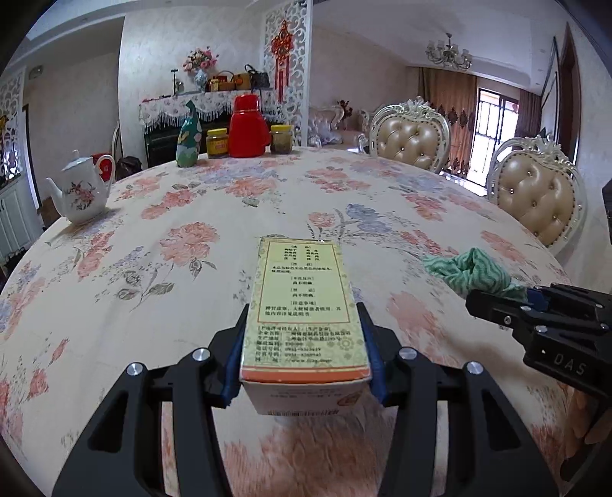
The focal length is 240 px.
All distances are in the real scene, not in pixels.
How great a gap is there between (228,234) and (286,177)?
299mm

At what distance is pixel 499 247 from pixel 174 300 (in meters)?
0.52

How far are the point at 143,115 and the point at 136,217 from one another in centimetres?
211.9

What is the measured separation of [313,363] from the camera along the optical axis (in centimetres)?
7.8

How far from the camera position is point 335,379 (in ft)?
0.24

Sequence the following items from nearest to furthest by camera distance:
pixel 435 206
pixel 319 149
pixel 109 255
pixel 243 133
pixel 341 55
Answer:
pixel 109 255, pixel 435 206, pixel 243 133, pixel 319 149, pixel 341 55

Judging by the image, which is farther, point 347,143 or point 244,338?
point 347,143

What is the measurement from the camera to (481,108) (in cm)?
325.2

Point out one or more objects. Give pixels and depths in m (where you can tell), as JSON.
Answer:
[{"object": "long yellow-green medicine box", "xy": [302, 306], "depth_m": 0.103}, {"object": "green bottle", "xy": [189, 137], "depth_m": 0.658}, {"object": "white floral teapot", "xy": [82, 190]}, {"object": "round table", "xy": [344, 198], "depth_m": 0.469}, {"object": "red thermos", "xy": [249, 127], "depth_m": 0.737}]

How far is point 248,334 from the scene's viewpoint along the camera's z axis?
0.09 meters

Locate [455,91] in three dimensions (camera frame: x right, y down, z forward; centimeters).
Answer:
(332.0, -354.1, 351.8)

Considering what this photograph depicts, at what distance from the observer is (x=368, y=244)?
32.0 cm

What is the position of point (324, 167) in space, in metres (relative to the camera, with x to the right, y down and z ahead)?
(0.057, -0.258, 0.689)

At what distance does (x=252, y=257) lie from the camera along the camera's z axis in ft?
0.94

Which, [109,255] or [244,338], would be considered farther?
[109,255]

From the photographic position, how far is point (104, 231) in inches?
13.19

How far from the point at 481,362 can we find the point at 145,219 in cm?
54.2

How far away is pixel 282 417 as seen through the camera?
131 mm
